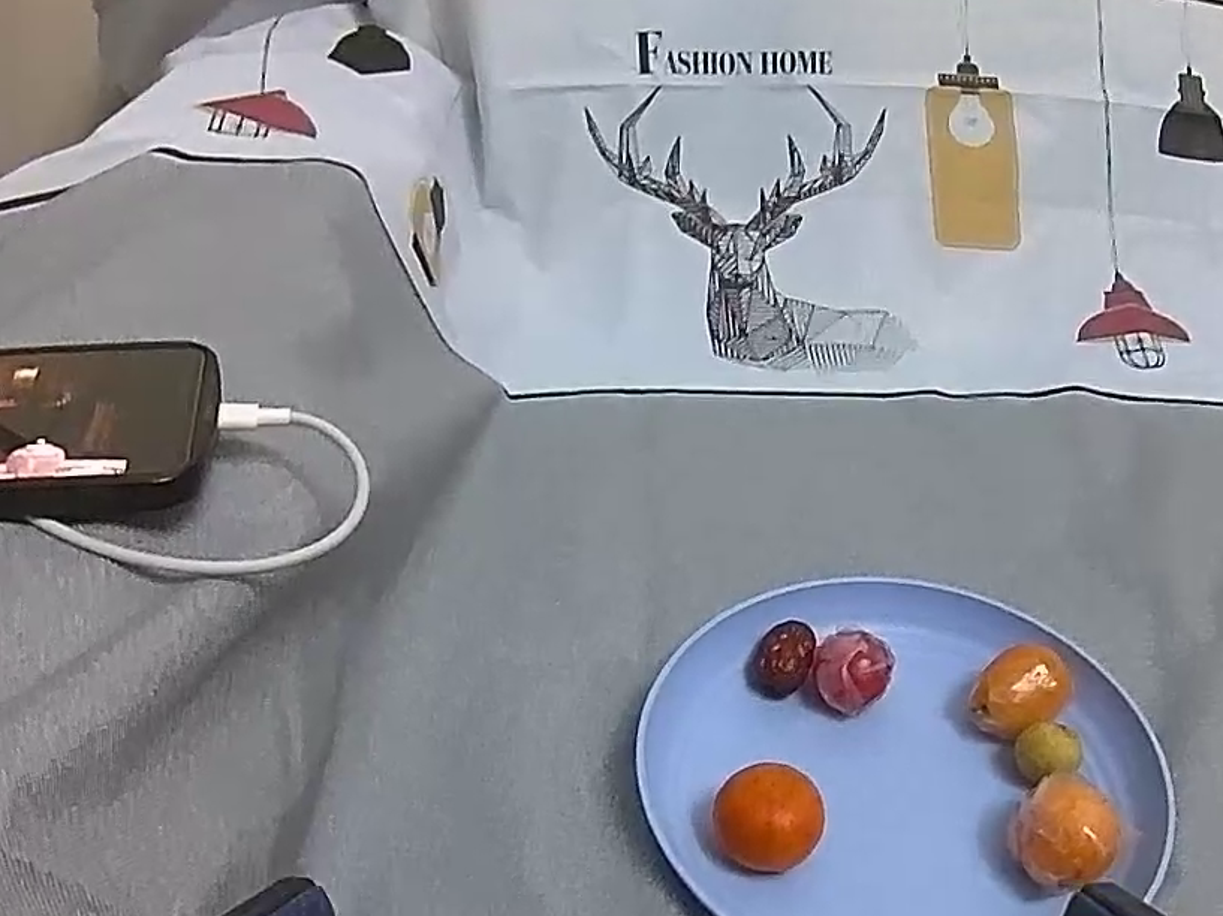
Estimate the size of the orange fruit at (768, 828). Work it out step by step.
Physical size ≈ 3.8 cm
Endpoints: (768, 762), (768, 873)
Size in pixels = 873 - 762 = 111 px
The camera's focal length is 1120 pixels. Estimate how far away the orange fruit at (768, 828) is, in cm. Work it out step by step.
Distance from the camera = focal length * physical size / size in pixels = 1120 * 3.8 / 111 = 38.3 cm
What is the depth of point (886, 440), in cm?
60.2
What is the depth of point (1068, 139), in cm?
68.3
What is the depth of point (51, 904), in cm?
20.1
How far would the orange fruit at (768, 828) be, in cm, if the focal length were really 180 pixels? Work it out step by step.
Distance from the camera = focal length * physical size / size in pixels = 180 * 3.8 / 111 = 6.2 cm
